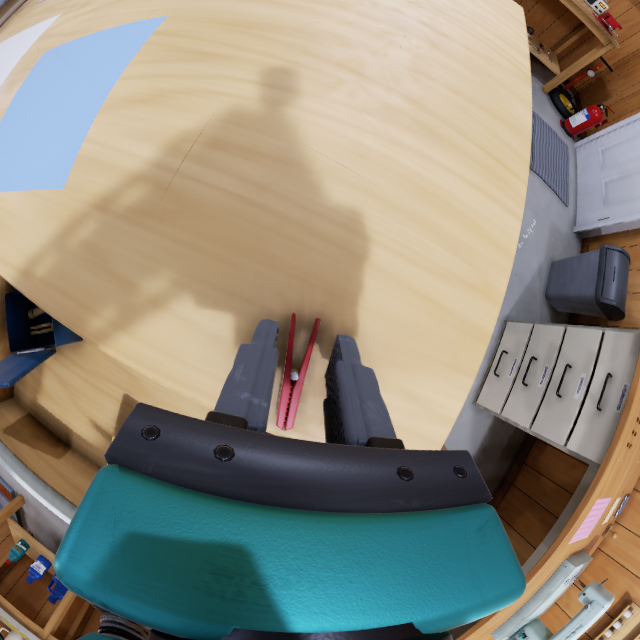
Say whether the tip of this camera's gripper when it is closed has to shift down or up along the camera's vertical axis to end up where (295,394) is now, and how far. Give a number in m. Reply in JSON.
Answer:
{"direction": "down", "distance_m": 0.028}

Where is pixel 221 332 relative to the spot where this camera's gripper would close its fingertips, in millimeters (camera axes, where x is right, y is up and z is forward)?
(-50, 9, 10)

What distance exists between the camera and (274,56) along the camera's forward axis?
154 millimetres

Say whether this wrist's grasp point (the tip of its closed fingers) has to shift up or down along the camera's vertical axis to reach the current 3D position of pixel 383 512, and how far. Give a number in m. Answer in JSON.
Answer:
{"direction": "down", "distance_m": 0.025}

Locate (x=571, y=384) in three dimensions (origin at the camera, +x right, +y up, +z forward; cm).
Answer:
(85.9, -22.0, 66.6)

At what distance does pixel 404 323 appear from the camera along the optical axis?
176mm

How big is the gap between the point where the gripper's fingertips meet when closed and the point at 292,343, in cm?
0.9

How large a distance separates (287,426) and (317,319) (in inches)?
2.65

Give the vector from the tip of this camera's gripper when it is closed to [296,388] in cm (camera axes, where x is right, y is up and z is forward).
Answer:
(-0.4, -2.4, 0.8)

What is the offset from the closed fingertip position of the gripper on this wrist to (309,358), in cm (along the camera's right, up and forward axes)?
(0.3, -0.6, 0.8)

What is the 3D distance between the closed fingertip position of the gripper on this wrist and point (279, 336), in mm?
21

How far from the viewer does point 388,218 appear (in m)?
0.171

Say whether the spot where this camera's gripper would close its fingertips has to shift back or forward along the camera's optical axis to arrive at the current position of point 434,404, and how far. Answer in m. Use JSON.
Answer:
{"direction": "forward", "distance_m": 0.029}

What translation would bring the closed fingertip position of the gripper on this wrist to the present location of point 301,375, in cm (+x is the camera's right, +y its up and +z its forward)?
(-0.1, -1.6, 0.8)

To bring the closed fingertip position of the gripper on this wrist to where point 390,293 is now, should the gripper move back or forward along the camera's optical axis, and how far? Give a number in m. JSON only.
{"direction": "forward", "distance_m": 0.021}

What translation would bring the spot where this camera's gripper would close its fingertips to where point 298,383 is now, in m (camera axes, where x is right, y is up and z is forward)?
(-0.003, -0.021, 0.008)

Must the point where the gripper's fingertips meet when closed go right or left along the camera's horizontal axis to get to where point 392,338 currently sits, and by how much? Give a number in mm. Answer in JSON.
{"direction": "right", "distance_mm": 56}

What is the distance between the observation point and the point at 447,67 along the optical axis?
172 millimetres
